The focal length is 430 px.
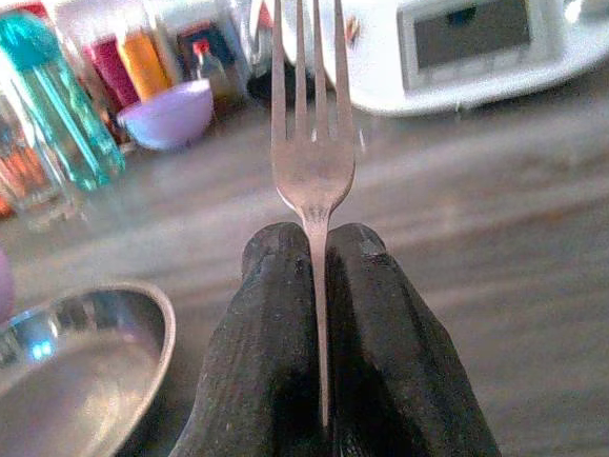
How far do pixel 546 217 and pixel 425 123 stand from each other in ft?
0.60

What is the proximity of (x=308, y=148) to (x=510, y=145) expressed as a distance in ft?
0.76

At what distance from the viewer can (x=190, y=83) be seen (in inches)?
24.86

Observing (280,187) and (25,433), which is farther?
(25,433)

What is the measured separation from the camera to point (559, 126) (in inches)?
11.67

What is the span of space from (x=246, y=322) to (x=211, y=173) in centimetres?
41.0

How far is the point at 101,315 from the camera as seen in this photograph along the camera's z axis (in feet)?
0.77

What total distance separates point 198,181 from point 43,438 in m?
0.29

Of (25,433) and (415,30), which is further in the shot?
(415,30)

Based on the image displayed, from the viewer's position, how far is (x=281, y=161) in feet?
0.37

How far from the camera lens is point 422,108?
0.37 meters

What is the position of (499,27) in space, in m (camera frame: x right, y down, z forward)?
(0.152, -0.157, 0.337)

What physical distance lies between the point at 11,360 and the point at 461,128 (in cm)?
34.9

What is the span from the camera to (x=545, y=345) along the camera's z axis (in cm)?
15.7

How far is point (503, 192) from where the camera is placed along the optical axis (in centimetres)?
25.0

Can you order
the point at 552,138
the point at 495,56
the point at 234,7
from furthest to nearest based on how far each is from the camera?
the point at 234,7, the point at 495,56, the point at 552,138

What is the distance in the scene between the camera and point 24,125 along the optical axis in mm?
452

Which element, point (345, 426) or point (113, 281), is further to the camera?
point (113, 281)

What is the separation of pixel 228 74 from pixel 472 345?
1.898 feet

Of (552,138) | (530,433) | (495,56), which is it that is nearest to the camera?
(530,433)

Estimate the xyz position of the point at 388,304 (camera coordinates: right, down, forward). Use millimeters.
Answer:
(13, 12, 66)

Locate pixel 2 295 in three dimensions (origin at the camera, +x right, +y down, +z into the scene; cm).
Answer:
(-18.7, 4.1, 25.6)

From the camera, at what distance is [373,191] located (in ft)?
0.99
